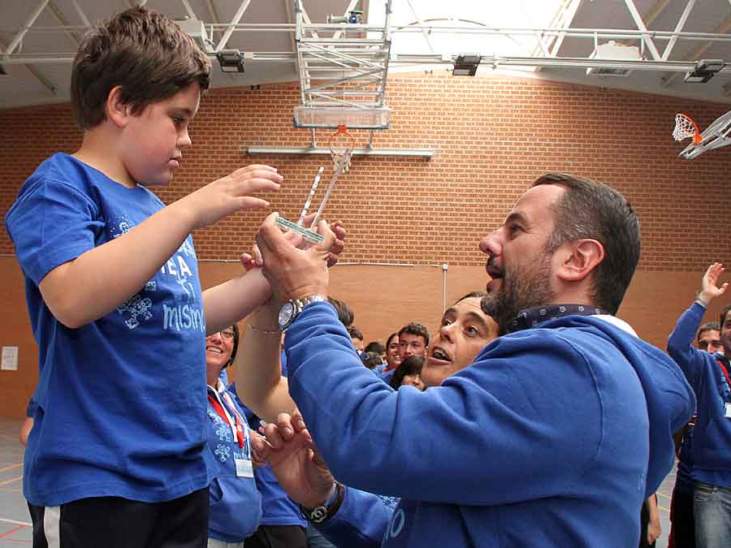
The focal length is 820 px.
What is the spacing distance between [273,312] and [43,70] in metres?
15.9

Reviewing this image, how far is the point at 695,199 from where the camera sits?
17048 millimetres

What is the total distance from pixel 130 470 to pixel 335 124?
12.1 m

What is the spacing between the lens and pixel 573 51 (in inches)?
633

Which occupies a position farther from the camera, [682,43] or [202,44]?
[682,43]

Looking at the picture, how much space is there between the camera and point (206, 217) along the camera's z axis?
5.18ft

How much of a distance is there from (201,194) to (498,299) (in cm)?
66

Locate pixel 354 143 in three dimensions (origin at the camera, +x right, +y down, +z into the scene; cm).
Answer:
(-23, -268, 1685)

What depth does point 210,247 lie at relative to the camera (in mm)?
16813

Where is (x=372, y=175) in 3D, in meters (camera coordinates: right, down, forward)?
(0.14, -2.02, 16.92)

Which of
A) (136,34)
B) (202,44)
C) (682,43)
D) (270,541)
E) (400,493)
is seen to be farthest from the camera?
(682,43)

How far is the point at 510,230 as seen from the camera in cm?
177

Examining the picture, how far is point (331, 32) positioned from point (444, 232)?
4.72 m

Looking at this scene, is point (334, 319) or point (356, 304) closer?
point (334, 319)

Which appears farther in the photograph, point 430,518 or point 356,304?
point 356,304

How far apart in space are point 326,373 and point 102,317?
0.45 m

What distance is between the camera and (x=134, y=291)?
4.91 ft

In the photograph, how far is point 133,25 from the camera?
1745mm

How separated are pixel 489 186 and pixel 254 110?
5125 mm

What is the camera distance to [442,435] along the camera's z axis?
1.42m

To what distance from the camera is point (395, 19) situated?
623 inches

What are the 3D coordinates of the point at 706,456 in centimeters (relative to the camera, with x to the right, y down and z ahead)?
(220, 118, 542)

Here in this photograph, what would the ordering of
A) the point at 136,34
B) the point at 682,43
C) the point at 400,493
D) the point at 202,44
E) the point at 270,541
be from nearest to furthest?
1. the point at 400,493
2. the point at 136,34
3. the point at 270,541
4. the point at 202,44
5. the point at 682,43
